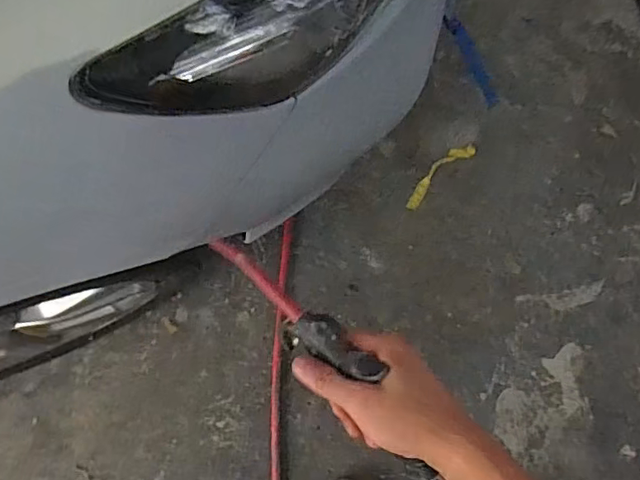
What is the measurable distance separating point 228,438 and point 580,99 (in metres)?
0.977

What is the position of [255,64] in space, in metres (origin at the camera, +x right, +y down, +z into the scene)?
(-0.045, -0.120, 0.380)

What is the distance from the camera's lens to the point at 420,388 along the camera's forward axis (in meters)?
0.353

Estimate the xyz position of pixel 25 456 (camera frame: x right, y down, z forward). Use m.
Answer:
(-0.541, 0.397, 0.956)

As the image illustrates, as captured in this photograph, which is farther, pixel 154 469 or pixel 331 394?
pixel 154 469

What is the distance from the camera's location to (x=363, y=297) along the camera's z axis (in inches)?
41.93

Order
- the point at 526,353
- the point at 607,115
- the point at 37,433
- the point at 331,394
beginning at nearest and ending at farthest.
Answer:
the point at 331,394, the point at 37,433, the point at 526,353, the point at 607,115

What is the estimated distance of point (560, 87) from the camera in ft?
3.728

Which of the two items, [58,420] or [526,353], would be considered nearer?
[58,420]

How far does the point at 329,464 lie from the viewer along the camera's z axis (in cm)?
102.1

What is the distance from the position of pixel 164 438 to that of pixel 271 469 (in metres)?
0.208

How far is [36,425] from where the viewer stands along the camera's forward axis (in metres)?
0.965

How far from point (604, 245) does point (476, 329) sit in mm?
315

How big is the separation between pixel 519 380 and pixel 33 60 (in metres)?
1.013

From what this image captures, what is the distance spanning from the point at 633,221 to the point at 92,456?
1173 mm

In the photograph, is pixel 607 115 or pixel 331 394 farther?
pixel 607 115

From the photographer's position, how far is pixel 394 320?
106.1cm

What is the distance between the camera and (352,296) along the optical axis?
106.2 centimetres

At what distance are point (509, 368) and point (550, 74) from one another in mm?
603

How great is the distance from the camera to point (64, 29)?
30.7 centimetres

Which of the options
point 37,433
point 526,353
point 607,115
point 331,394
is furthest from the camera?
point 607,115

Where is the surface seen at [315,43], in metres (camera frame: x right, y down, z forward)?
(-0.003, -0.146, 0.411)

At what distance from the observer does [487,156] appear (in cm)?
111.7
